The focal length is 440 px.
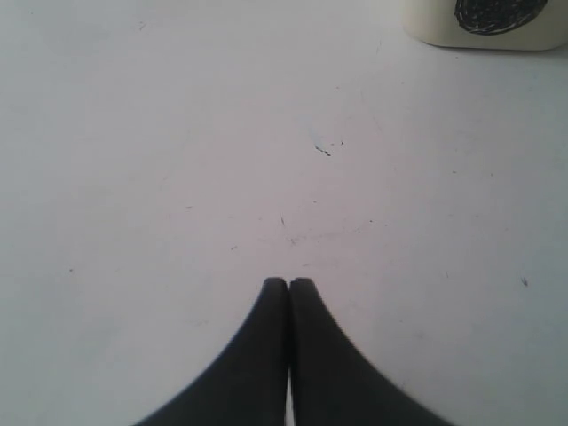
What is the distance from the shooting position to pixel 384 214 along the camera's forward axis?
0.273 meters

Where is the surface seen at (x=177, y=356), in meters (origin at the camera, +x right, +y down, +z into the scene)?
(-0.052, 0.081, 0.218)

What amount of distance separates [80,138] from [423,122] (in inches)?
10.24

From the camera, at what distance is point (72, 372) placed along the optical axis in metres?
0.215

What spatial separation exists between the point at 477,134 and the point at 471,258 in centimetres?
11.1

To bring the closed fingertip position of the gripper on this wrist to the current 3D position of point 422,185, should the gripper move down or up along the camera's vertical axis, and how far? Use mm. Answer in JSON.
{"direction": "up", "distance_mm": 37}

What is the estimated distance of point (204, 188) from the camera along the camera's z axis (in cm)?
29.3

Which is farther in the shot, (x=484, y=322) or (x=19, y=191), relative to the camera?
(x=19, y=191)

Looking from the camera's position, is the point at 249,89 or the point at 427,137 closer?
the point at 427,137

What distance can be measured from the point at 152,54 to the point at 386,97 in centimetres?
22.0

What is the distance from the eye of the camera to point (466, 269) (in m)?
0.246

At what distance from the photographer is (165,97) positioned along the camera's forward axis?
36.6 cm

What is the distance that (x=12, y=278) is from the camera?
0.252m

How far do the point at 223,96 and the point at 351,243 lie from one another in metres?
0.176

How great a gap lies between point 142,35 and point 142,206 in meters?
0.227

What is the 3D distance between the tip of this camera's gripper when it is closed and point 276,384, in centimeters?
4.8

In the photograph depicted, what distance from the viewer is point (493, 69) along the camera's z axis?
1.220ft

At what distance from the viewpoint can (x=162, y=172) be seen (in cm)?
30.5

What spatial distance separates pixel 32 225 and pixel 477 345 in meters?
0.266

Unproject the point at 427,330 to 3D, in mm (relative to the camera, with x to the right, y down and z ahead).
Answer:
(73, 69, 222)

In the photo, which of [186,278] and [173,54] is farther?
[173,54]

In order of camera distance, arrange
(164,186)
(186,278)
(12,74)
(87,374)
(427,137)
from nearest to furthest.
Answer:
(87,374) < (186,278) < (164,186) < (427,137) < (12,74)

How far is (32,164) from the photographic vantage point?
31.6cm

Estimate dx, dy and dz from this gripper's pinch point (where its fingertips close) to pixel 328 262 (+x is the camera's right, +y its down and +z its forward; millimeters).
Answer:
(25, 8, 131)

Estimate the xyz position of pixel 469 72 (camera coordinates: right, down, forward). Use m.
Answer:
(0.158, -0.102, 0.371)

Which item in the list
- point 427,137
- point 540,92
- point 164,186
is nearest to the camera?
point 164,186

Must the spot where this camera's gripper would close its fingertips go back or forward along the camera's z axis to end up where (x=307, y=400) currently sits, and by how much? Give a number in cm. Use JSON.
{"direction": "back", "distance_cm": 5.3}
